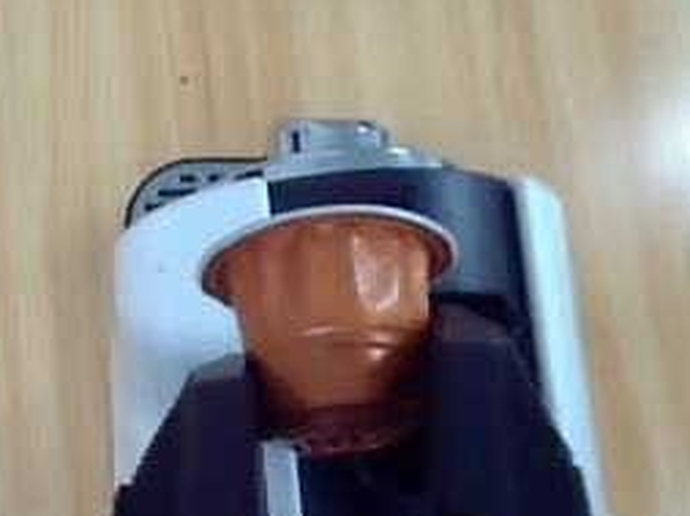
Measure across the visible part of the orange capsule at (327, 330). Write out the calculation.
Actual span ≈ 3.2 cm
Endpoints: (327, 214), (327, 454)
Span in pixels = 454 − 214 = 240 px
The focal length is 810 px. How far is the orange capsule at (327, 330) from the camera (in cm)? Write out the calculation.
Distance from the camera = focal length × actual span / span in pixels = 810 × 3.2 / 240 = 10.8 cm
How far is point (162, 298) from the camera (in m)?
0.154
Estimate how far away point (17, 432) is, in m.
0.331
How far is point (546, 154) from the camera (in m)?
0.411
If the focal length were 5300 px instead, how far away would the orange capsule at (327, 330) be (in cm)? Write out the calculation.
Distance from the camera = focal length × actual span / span in pixels = 5300 × 3.2 / 240 = 70.7 cm
